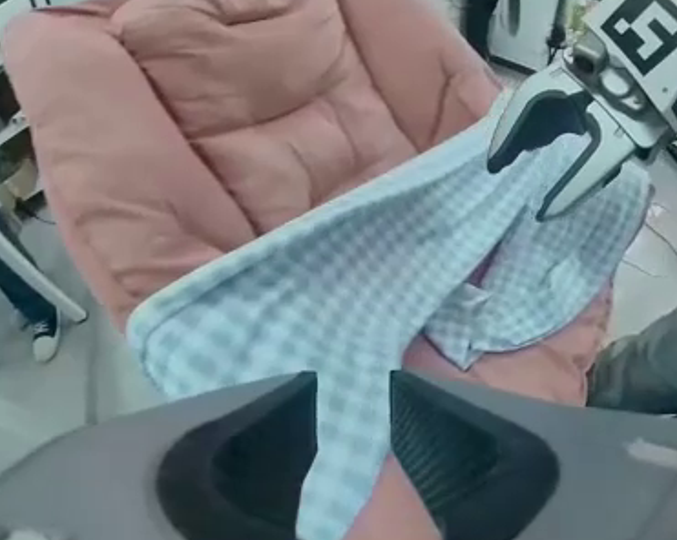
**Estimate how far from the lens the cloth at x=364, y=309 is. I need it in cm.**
It's roughly 27.0 cm from the lens.

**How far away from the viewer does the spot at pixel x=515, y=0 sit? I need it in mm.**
Close to 1715 mm.

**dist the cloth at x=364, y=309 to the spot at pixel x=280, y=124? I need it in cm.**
Around 29.3 cm.

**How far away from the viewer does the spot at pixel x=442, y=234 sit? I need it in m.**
It's about 0.353 m away.

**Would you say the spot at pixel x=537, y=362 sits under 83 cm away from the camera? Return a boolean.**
true

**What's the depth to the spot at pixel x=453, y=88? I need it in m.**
Its depth is about 0.398 m.

